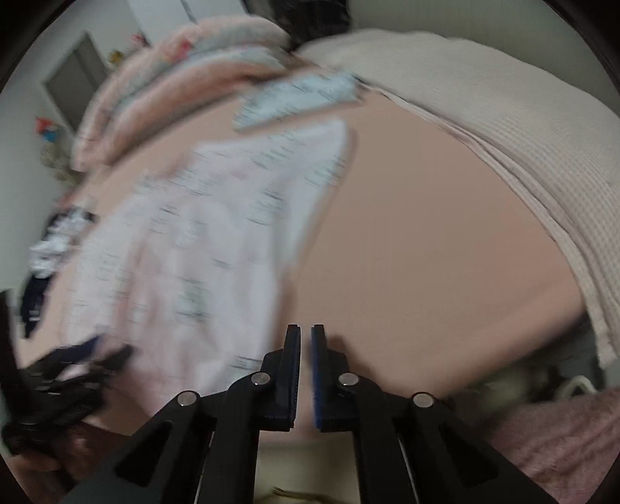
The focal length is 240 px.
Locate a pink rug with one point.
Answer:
[562,438]

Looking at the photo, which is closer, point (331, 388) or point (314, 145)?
point (331, 388)

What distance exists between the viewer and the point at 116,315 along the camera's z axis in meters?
0.203

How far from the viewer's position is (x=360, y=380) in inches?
3.10

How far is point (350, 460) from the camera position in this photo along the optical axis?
0.104 m

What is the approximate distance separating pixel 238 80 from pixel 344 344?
73.8cm

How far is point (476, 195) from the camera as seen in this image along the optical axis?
17.6 cm

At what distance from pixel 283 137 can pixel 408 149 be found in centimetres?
17.0

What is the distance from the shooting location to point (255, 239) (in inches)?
7.91

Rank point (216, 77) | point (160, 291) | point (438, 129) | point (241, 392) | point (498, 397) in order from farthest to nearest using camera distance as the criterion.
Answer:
1. point (216, 77)
2. point (438, 129)
3. point (160, 291)
4. point (498, 397)
5. point (241, 392)

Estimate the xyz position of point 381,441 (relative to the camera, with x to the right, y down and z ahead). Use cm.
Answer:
(1.9, 4.5, 5.0)

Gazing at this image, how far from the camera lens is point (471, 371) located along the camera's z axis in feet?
0.367

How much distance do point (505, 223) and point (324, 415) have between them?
200 millimetres

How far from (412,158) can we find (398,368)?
217 mm

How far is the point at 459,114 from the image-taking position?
212mm

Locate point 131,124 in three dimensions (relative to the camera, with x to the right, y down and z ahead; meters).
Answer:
(-0.626, -0.508, 0.539)

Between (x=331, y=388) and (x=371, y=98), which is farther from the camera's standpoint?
(x=371, y=98)

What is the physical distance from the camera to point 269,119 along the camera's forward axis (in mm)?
358
